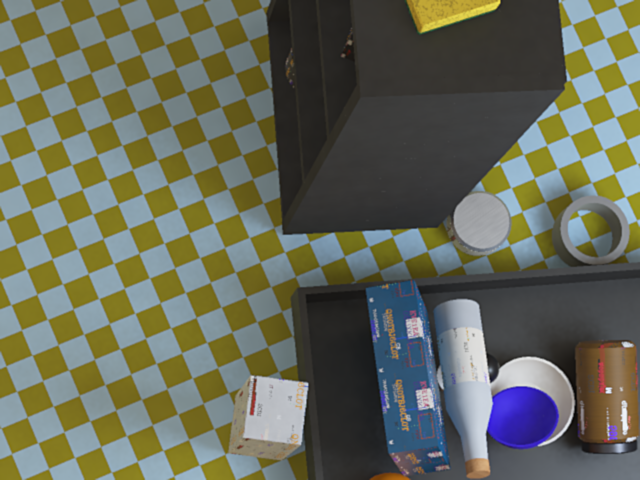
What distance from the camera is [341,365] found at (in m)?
2.61

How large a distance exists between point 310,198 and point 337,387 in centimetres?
30.7

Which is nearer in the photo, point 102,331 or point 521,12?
point 521,12

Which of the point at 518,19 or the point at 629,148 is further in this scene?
the point at 629,148

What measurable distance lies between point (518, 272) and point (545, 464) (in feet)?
0.86

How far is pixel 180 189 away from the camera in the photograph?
2632mm

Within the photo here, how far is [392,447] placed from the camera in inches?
93.96

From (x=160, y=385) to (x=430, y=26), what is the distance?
790 mm

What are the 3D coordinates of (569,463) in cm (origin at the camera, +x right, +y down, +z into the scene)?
(33.6, 30.1, 262.5)

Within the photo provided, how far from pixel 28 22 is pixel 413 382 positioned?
2.420ft

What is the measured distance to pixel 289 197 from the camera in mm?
2632

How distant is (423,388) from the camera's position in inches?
94.57

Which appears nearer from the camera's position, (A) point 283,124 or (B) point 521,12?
(B) point 521,12

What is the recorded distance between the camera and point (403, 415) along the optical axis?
239.6 cm

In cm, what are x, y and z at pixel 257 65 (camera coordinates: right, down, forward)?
(-8.6, -24.0, 268.2)

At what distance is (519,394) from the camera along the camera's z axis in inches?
101.92

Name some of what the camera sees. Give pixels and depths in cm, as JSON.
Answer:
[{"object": "bowl", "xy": [522, 417], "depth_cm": 258.5}, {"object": "box", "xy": [268, 418], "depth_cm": 238.1}]

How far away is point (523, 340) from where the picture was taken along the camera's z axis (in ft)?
8.70
